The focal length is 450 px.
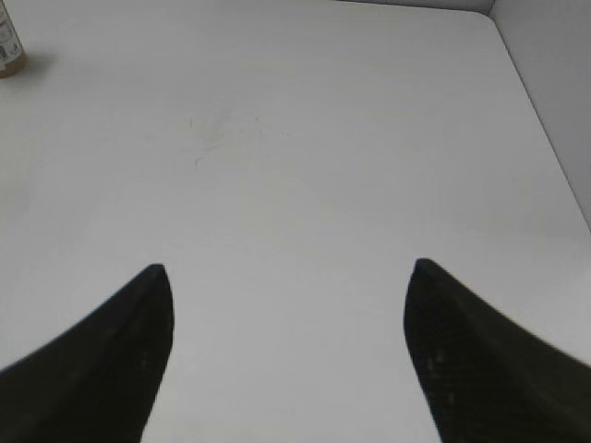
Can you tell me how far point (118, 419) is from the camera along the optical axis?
0.086 meters

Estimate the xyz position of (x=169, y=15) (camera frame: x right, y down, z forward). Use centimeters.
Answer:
(-15.7, -23.3, 56.1)

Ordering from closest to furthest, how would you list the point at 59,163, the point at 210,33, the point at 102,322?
the point at 102,322, the point at 59,163, the point at 210,33

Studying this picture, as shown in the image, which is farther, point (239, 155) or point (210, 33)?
point (210, 33)

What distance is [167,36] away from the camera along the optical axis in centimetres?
53.5

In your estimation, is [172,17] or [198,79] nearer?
[198,79]

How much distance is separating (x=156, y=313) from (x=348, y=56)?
1.588 ft

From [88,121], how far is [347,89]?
0.879ft

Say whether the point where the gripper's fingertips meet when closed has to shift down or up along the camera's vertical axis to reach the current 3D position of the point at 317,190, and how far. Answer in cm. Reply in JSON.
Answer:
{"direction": "up", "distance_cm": 3.8}

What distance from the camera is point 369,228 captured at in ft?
1.271

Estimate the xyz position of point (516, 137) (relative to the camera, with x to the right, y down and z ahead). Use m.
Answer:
(0.226, -0.070, 0.470)

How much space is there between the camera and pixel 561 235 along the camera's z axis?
397 millimetres

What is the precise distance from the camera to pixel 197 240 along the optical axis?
0.369 meters

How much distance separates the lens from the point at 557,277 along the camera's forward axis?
1.218ft

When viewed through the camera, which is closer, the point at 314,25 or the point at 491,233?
the point at 491,233

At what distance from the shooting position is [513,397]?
71 millimetres

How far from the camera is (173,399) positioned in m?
0.296

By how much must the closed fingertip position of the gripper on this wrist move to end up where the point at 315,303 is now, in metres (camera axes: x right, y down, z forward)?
(0.015, 0.049, 0.221)

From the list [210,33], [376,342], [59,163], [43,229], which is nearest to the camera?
[376,342]

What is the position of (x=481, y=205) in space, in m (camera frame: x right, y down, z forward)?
(0.166, 0.001, 0.412)

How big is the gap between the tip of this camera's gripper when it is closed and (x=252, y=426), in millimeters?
205

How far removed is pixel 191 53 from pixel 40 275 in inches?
11.64

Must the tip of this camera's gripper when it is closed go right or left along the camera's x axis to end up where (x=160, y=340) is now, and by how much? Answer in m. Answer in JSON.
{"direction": "left", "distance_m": 0.032}

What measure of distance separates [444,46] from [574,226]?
274 millimetres

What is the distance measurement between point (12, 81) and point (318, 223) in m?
0.352

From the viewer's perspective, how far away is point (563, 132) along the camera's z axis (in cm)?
45.2

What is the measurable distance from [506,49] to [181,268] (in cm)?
47.7
